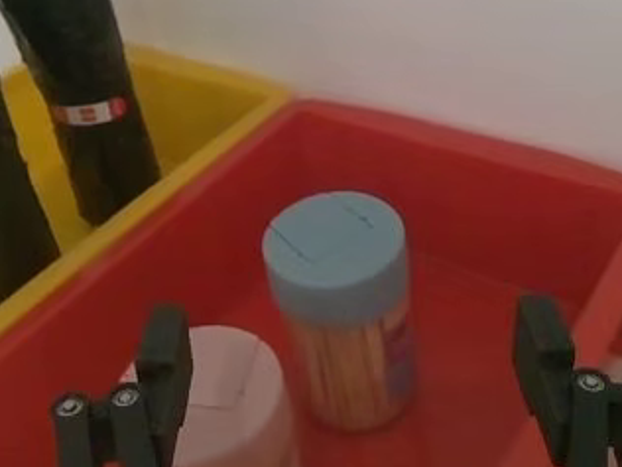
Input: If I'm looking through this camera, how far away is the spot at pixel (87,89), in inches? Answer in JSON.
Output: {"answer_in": 14.0}
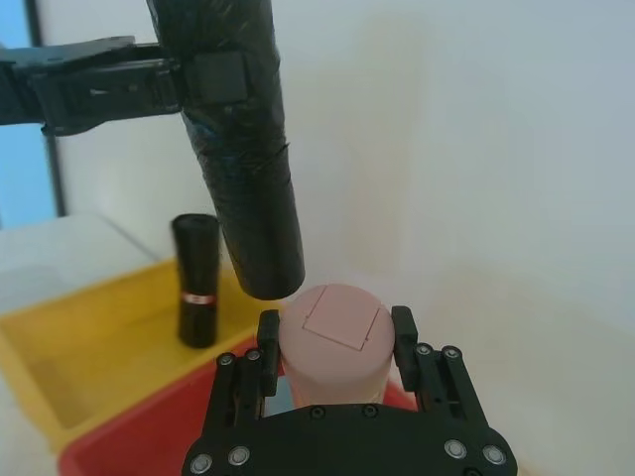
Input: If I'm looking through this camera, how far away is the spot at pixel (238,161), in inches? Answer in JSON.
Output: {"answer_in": 7.0}
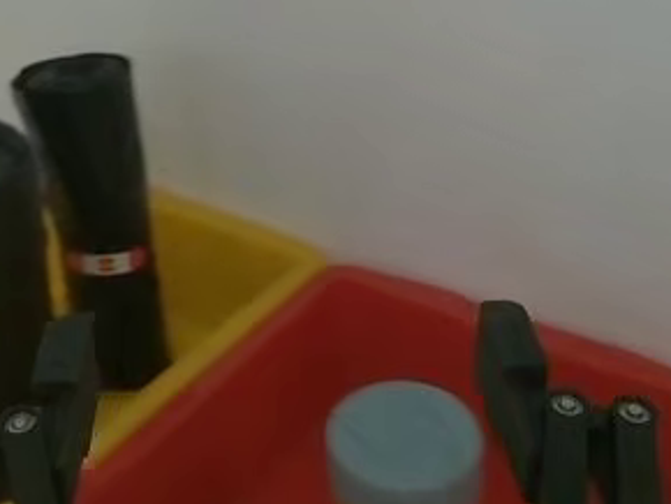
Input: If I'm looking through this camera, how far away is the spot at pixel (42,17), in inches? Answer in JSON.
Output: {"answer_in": 18.1}
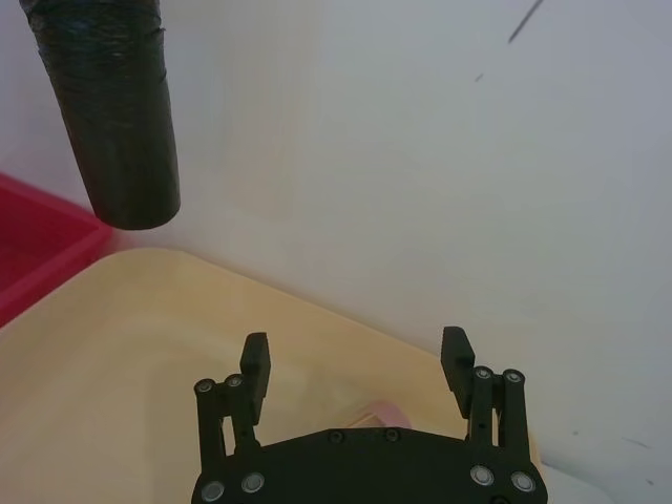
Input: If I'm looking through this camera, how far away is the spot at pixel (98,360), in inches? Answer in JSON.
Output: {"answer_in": 12.1}
